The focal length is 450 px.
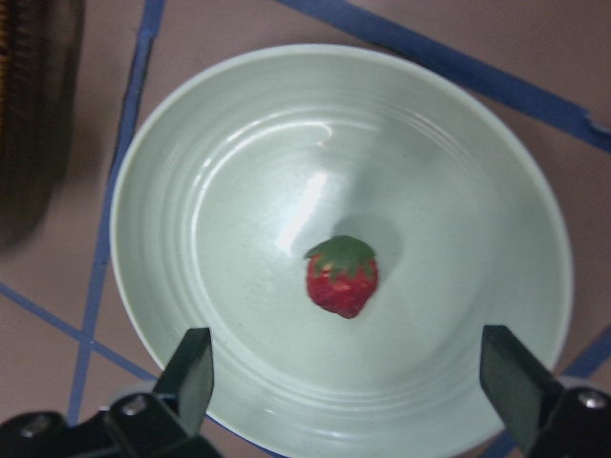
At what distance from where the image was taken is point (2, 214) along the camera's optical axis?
0.268 meters

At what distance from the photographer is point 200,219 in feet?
0.700

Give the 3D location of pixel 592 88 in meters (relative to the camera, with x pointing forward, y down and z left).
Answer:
(0.150, -0.047, -0.095)

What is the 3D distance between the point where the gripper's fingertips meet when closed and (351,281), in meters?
0.034

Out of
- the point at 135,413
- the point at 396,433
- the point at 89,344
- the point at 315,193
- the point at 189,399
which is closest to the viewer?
the point at 135,413

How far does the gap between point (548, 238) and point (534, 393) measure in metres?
0.067

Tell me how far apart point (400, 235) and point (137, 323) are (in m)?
0.138

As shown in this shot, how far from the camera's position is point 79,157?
0.233 meters

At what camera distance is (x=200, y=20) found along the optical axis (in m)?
0.184

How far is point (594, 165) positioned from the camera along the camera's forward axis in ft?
0.522

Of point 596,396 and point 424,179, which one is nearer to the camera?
point 596,396

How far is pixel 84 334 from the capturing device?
28.8cm

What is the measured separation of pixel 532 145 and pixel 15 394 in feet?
1.294

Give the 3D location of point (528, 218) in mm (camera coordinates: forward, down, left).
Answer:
(158, -3, -76)

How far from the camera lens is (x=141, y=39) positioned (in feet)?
0.645

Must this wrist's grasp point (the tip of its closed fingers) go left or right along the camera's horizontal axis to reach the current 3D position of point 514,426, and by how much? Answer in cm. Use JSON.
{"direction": "right", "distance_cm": 4.2}

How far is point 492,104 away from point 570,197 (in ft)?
0.149

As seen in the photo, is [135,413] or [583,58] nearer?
[135,413]

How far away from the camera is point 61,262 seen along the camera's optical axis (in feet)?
0.884

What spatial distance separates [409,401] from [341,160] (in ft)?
0.391

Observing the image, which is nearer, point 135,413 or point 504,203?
point 135,413

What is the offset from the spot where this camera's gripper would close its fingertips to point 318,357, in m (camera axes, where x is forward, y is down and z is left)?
(0.066, 0.027, 0.009)

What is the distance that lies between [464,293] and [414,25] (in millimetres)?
107

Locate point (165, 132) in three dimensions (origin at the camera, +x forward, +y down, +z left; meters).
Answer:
(0.188, -0.040, 0.062)

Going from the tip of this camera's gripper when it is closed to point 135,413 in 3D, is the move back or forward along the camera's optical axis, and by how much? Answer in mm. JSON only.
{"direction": "back", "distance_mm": 64}

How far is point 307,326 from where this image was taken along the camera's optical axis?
0.221 m

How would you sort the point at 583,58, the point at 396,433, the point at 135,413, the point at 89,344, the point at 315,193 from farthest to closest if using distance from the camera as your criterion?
1. the point at 89,344
2. the point at 396,433
3. the point at 315,193
4. the point at 583,58
5. the point at 135,413
